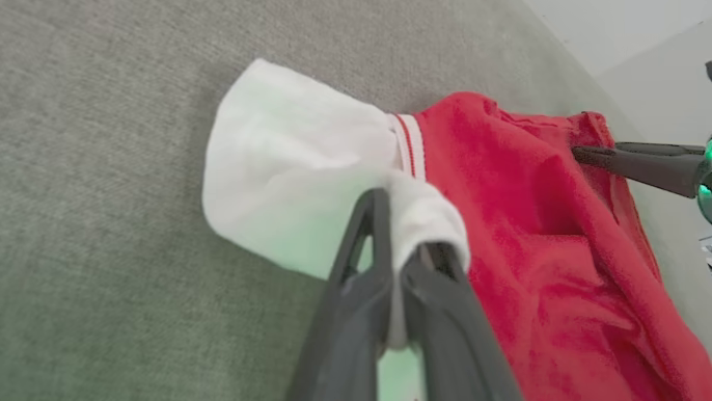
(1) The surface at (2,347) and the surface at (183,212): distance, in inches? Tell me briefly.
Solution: It comes to 1.9 inches.
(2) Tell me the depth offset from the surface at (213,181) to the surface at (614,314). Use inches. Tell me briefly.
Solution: 5.2 inches, approximately.
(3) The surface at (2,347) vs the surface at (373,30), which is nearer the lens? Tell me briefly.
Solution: The surface at (2,347) is nearer the lens.
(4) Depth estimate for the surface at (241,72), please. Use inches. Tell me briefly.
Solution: Around 6.4 inches.
